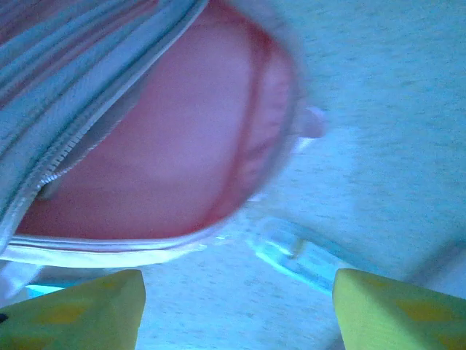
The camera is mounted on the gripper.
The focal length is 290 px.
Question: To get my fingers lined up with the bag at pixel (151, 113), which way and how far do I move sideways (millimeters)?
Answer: left 82mm

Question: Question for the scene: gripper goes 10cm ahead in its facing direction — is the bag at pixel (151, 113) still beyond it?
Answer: yep

